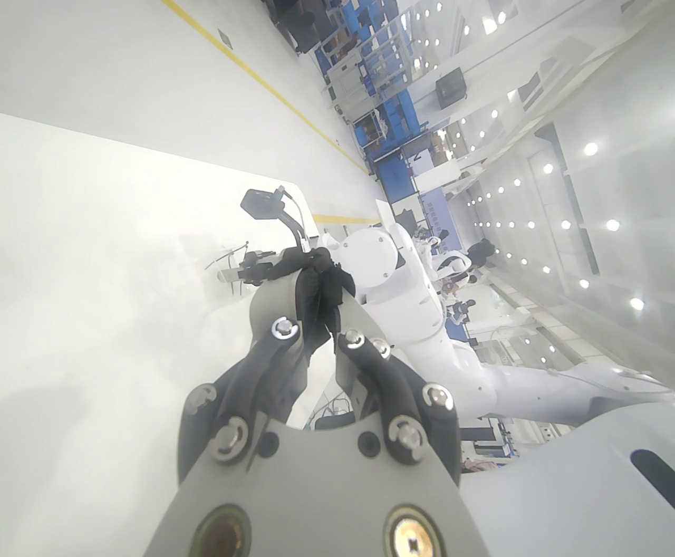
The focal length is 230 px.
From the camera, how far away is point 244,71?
217.9 centimetres

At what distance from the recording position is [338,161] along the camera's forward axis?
3.98 meters

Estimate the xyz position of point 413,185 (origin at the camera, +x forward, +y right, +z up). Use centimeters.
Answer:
(531.8, 201.5, 206.9)

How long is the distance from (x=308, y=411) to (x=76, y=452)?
389mm

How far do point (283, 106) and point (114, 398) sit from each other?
10.665 ft

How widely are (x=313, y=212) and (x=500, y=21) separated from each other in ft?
16.38

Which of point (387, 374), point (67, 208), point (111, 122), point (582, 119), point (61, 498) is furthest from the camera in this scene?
point (582, 119)

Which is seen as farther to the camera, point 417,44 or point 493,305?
point 493,305

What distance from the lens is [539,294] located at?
5.75 m

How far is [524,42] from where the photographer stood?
3.88 metres

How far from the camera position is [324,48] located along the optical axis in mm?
4363

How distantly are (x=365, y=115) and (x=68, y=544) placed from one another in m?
6.11

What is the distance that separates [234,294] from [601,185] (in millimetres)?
6419

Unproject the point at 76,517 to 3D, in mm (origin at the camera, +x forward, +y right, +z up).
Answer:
(211, -223, -216)

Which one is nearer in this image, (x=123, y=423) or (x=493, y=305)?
(x=123, y=423)

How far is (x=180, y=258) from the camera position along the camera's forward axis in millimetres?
381

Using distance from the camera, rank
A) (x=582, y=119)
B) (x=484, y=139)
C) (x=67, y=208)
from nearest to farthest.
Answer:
(x=67, y=208) → (x=582, y=119) → (x=484, y=139)

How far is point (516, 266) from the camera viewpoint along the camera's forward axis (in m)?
6.05

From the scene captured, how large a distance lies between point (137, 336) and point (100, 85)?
1.41 meters

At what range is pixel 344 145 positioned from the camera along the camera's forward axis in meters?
4.53

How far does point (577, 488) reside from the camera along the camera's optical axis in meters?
0.27

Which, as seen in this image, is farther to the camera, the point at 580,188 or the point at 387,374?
the point at 580,188

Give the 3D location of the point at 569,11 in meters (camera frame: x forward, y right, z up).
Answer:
(3.589, 3.753, 4.055)
